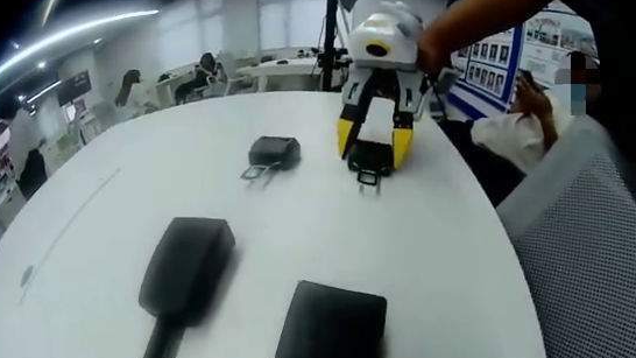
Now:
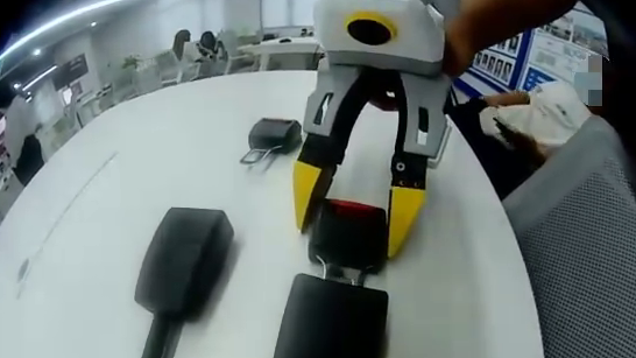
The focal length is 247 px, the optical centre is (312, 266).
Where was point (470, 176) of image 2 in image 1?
[463, 185]
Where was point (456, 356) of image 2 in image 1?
[456, 354]
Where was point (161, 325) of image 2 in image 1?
[163, 329]
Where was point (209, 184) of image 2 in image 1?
[211, 198]
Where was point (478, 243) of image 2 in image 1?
[472, 247]
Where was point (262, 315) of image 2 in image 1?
[263, 318]
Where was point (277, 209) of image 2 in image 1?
[277, 220]
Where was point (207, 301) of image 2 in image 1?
[209, 306]
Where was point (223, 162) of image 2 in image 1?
[223, 178]
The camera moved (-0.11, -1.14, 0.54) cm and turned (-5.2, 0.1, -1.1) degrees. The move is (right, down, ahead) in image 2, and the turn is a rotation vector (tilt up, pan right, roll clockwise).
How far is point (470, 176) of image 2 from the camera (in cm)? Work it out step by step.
Same point in image 1: (463, 185)
Lens distortion: too large to triangulate
Depth by eye: about 24.9 cm
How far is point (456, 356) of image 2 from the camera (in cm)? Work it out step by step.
Same point in image 1: (456, 354)
Lens distortion: too large to triangulate
Depth by eye: about 13.3 cm
